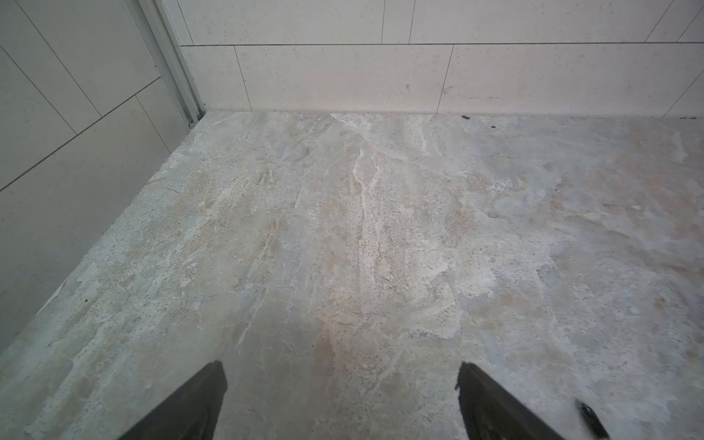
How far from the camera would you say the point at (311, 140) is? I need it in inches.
12.7 in, roughly.
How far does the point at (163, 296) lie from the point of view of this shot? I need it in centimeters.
Its depth is about 19.1 cm.
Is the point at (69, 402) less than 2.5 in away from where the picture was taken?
no
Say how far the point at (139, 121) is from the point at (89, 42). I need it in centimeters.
Approximately 8.0 cm.
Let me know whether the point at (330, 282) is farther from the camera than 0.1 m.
yes
